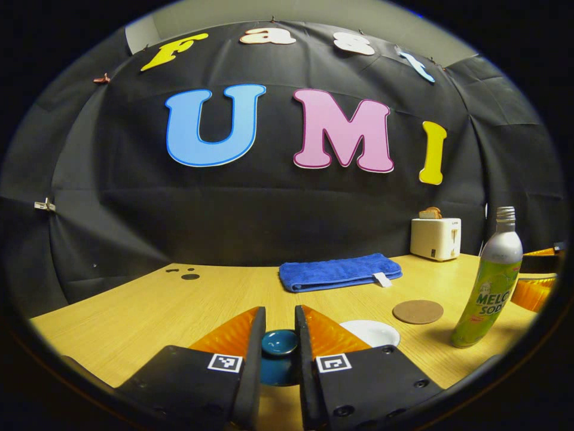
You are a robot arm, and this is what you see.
How far away from the viewer does pixel 389,151 sit (millimeters)? Leave out the unit.
596

Can you estimate how far pixel 160,291 is from pixel 157,310 (millimeters)? Leave out the unit.
116

What distance separates pixel 160,291 from the camera (millimeters)? Leave out the unit.
362

Pixel 391,306 is how far from the camera (millimeters)? Leave out the unit.
297

distance camera pixel 304,176
In millimeters, please. Leave out the unit.
593

Depth estimate for pixel 191,193, please. In millimeters, please. Leave out the unit.
555

